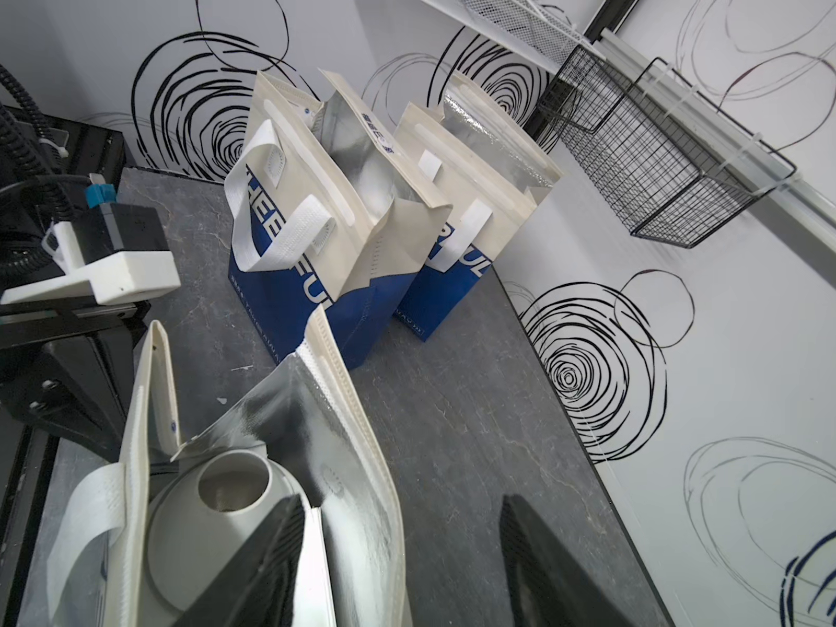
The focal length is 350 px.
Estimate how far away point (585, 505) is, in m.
0.551
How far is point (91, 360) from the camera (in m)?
0.218
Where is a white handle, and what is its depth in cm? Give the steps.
Location: (456, 244)
Endpoints: (435, 269), (486, 205)
Apparent size = sqrt((486 - 435)**2 + (269 - 205)**2) = 82 px
Actual size ~ 10.3 cm
Distance = focal length * actual size / apparent size = 350 * 10.3 / 82 = 44.0 cm
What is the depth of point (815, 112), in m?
0.425
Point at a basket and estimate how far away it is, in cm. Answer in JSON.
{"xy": [581, 107], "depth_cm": 63.6}
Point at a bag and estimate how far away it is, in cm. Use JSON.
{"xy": [341, 212], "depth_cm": 28.5}
